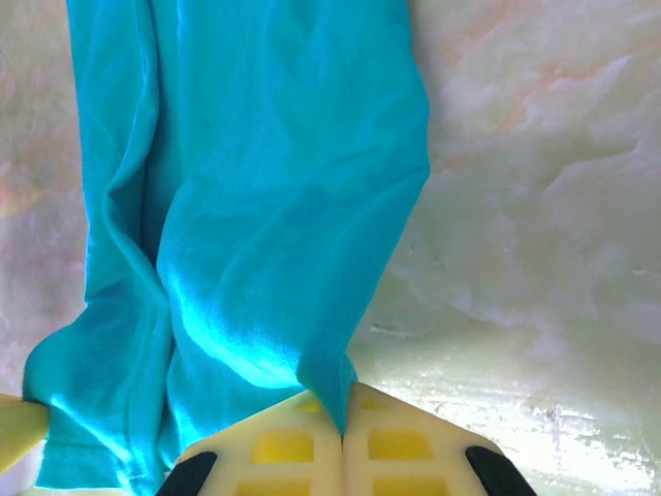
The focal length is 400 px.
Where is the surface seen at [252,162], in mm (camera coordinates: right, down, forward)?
(-37, -39, 182)

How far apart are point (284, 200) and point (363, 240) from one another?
0.144 feet

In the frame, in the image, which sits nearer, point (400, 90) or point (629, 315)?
point (629, 315)

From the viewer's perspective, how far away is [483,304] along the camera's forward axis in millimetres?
141

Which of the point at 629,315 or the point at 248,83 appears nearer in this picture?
the point at 629,315

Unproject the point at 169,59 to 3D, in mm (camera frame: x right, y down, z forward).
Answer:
(-84, -97, 204)

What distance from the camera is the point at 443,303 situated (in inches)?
5.81

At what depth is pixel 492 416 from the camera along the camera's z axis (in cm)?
13.9

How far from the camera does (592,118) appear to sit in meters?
0.125

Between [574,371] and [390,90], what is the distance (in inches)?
4.55

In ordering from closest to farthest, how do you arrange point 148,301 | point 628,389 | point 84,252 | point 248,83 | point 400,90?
point 628,389 < point 400,90 < point 248,83 < point 148,301 < point 84,252

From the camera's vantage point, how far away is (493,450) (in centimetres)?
6.3

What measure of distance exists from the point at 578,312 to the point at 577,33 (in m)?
0.089

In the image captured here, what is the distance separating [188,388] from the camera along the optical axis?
18.6 centimetres

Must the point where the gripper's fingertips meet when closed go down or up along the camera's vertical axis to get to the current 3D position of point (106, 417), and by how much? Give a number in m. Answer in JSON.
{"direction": "down", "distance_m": 0.042}

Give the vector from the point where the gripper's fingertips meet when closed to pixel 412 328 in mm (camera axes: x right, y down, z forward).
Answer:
(28, -6, 60)

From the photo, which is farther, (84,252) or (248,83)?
(84,252)

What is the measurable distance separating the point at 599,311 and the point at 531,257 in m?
0.026

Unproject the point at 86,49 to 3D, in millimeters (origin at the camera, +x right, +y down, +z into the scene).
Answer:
(-149, -120, 239)

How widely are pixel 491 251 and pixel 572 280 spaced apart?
0.026 m

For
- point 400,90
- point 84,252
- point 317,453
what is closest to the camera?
point 317,453

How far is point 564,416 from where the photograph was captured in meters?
0.129

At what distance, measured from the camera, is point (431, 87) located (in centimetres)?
14.9

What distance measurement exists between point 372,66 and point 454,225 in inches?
2.70

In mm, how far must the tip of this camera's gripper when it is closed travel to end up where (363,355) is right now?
71

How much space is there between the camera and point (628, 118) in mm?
121

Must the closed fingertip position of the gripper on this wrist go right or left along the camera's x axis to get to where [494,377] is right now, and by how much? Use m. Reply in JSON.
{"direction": "right", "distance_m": 0.054}
